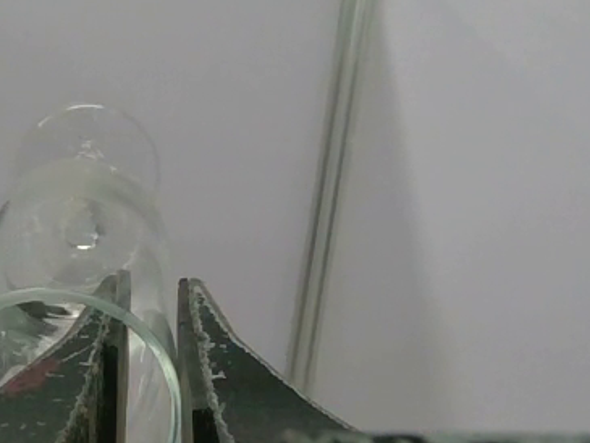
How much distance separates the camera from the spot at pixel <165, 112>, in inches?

32.3 inches

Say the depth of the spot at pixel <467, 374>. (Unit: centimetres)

85.8 centimetres

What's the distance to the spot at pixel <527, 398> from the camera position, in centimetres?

80.8 centimetres

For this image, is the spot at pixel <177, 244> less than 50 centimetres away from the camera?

no

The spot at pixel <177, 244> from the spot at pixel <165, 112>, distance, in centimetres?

16.3 centimetres

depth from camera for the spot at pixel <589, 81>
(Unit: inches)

31.0 inches

